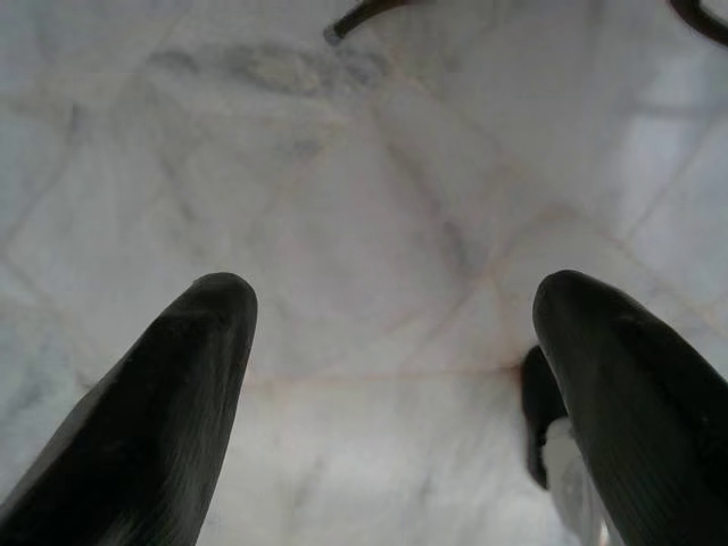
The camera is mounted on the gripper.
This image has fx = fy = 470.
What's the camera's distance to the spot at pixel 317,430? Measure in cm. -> 68.5
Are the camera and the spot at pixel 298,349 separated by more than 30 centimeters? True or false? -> true
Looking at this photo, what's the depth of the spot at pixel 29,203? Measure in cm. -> 84.5
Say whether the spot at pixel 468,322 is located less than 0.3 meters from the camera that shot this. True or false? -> false
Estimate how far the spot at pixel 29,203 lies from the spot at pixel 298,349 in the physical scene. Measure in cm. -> 59.2
